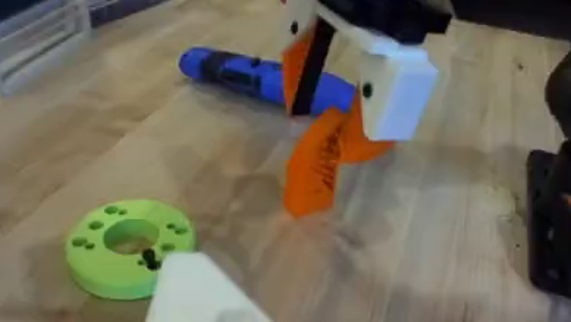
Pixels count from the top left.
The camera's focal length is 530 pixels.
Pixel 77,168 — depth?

About 47.5 cm.

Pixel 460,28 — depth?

About 86.4 cm.

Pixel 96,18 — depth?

About 73.1 cm.

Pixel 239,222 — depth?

About 43.1 cm.

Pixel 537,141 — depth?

About 57.8 cm.

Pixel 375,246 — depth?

About 41.9 cm.

